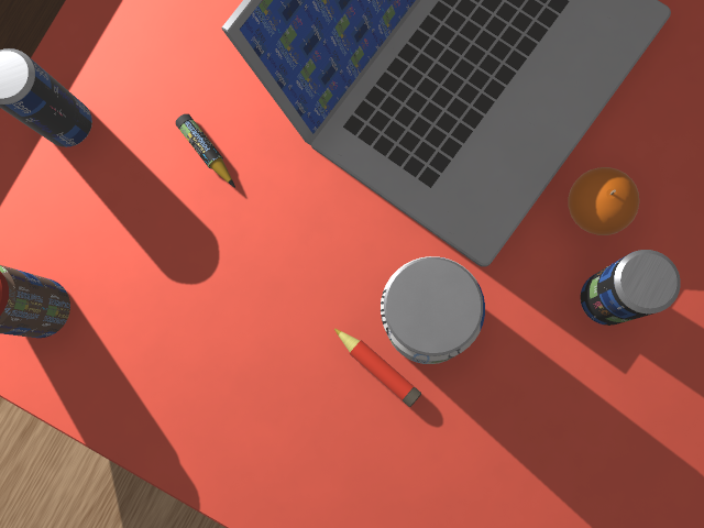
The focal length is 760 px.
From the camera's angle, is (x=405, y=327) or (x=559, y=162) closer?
(x=405, y=327)

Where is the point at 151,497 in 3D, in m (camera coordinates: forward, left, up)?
(1.624, 0.427, -0.498)

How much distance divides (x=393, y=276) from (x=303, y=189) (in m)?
0.194

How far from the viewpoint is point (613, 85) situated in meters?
0.769

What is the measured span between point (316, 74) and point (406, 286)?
237mm

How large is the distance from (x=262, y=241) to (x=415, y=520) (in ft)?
1.032

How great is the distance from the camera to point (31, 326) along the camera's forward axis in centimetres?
72.1

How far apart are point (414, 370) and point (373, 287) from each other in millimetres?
92

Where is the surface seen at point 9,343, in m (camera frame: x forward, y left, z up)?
(0.786, 0.353, -0.082)

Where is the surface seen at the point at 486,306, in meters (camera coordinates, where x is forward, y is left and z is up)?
(0.756, -0.134, -0.042)

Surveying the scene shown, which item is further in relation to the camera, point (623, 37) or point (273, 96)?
point (623, 37)

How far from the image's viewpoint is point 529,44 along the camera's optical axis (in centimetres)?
78.1

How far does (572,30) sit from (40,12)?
729 millimetres

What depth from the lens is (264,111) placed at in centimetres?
80.5

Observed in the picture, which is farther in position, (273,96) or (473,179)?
(473,179)

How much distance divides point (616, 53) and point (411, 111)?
217 mm

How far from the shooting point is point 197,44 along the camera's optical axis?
0.822 meters

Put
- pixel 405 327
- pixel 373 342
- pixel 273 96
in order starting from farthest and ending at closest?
pixel 373 342
pixel 273 96
pixel 405 327

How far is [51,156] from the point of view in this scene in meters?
0.815

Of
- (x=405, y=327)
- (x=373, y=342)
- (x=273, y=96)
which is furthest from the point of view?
(x=373, y=342)

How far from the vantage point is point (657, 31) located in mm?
775

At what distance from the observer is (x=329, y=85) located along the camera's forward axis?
2.459 ft

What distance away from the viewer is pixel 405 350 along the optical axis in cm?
62.8
